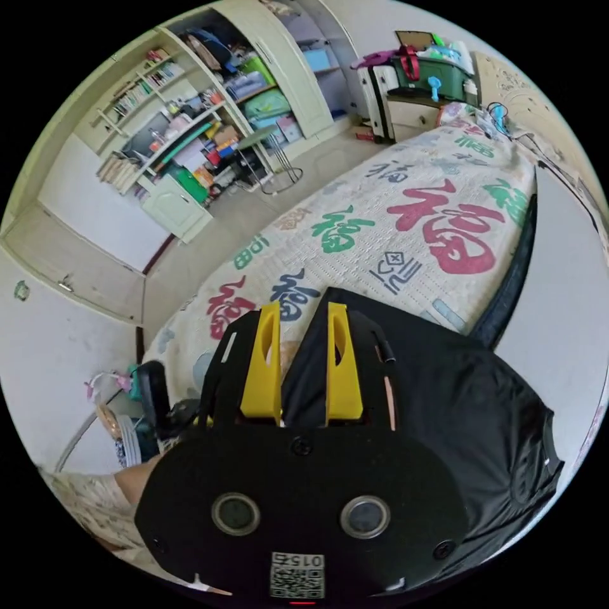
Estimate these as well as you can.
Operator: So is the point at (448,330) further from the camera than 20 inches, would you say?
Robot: Nope
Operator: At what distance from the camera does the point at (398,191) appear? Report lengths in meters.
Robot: Approx. 0.402 meters
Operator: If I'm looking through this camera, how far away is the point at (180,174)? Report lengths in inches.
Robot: Approx. 63.8 inches
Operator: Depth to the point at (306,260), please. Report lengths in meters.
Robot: Approx. 0.423 meters
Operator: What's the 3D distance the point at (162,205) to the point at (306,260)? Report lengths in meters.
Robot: Approx. 2.518 meters
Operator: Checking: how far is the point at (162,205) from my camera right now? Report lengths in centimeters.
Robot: Approx. 163.8 centimeters
